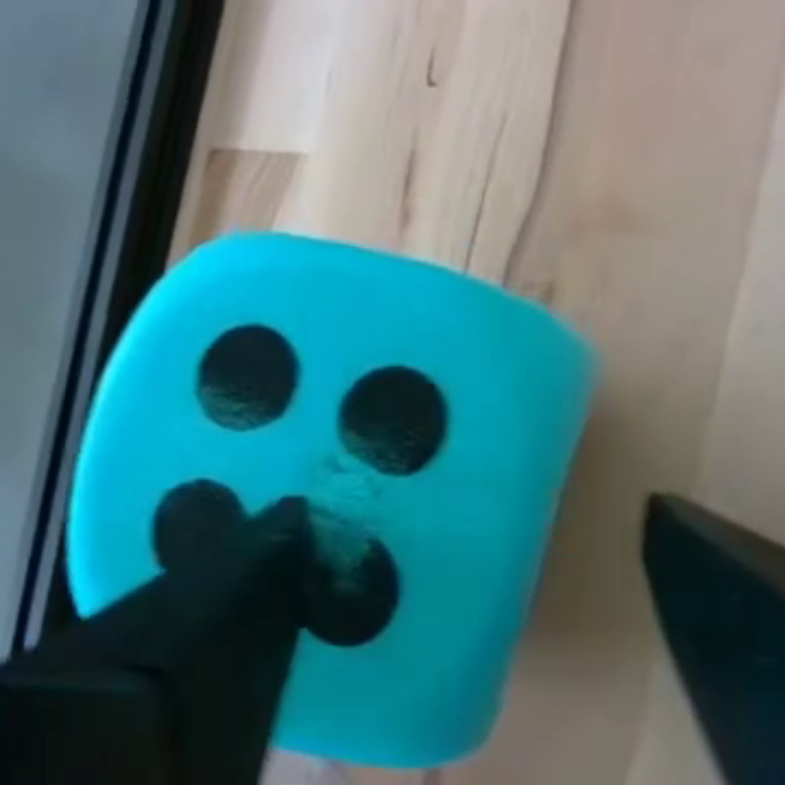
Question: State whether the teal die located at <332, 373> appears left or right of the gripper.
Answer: Left

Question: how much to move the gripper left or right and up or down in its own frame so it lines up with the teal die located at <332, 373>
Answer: Left 2.3 cm / up 2.2 cm

